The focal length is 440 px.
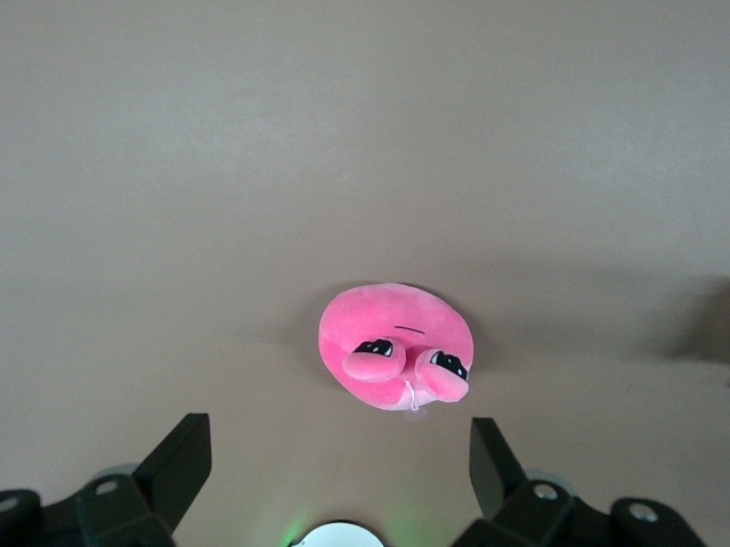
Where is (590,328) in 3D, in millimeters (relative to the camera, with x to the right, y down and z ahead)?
(293, 67, 581)

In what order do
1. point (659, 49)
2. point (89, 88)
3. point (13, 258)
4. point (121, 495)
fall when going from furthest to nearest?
point (13, 258) > point (89, 88) > point (659, 49) > point (121, 495)

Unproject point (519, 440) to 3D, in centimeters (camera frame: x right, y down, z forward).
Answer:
(21.3, 22.9, 61.9)

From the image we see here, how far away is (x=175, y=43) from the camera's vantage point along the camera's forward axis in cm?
54.1

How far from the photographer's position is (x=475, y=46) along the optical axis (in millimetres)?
521

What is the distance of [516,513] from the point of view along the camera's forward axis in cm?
9.8

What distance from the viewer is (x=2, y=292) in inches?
24.46

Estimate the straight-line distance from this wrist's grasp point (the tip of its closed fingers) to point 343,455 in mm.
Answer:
515

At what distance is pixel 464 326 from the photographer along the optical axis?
53.7cm

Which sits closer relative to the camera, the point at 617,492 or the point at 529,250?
the point at 529,250

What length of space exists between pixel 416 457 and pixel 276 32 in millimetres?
594

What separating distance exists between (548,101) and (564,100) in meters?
0.019

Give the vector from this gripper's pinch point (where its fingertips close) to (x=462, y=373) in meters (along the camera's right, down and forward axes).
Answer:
(0.106, 0.034, 0.283)

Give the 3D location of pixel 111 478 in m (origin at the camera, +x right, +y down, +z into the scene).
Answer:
(-0.063, 0.049, 0.108)

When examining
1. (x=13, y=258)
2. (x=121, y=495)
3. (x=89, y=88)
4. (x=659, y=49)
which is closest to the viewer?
(x=121, y=495)

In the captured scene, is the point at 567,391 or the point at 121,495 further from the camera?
the point at 567,391

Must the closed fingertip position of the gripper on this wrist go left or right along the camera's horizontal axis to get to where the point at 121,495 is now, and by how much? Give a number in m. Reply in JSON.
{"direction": "left", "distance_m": 0.047}

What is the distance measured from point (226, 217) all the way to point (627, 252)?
520 millimetres

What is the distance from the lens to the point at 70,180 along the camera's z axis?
0.583m

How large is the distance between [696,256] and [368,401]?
17.72 inches

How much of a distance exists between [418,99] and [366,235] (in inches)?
7.00

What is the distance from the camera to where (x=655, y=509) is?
0.315 feet

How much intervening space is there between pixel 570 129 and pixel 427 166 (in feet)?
0.586

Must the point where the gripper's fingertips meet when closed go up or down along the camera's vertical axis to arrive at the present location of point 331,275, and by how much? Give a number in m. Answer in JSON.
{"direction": "up", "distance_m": 0.066}

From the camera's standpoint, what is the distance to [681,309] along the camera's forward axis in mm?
569

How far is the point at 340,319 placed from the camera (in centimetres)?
51.1

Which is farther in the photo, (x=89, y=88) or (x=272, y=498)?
(x=272, y=498)
